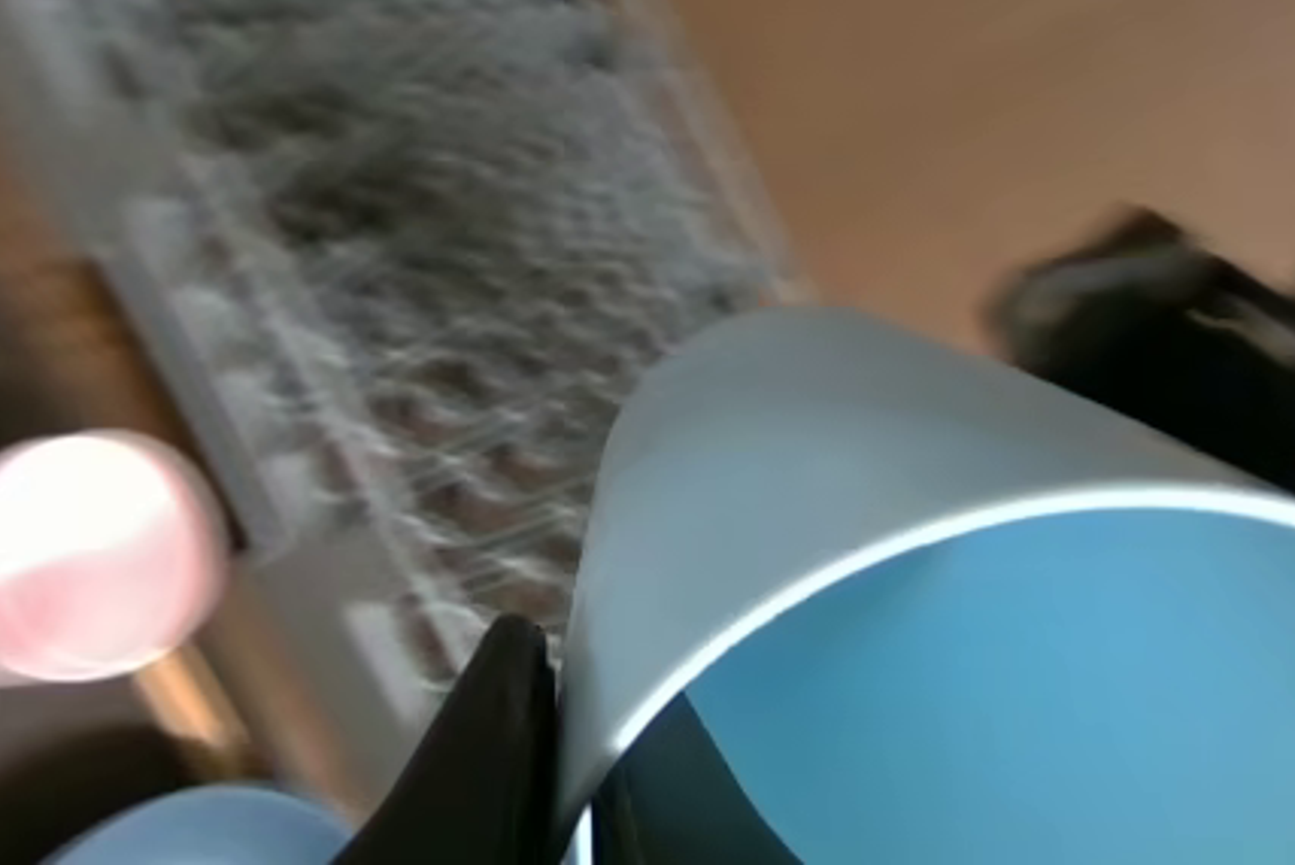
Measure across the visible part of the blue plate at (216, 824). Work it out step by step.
Actual size ≈ 9.0 cm
Edge pixels: (104, 825), (344, 825)
Size in the image = 344 - 104 = 240 px
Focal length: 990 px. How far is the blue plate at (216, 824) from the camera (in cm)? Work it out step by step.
Distance from the camera = focal length × actual size / size in the image = 990 × 9.0 / 240 = 37.1 cm
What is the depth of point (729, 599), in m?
0.065
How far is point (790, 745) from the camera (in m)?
0.127
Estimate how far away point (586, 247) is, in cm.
73.7
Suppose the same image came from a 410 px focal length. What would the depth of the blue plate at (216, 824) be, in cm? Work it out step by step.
Distance from the camera = focal length × actual size / size in the image = 410 × 9.0 / 240 = 15.4 cm
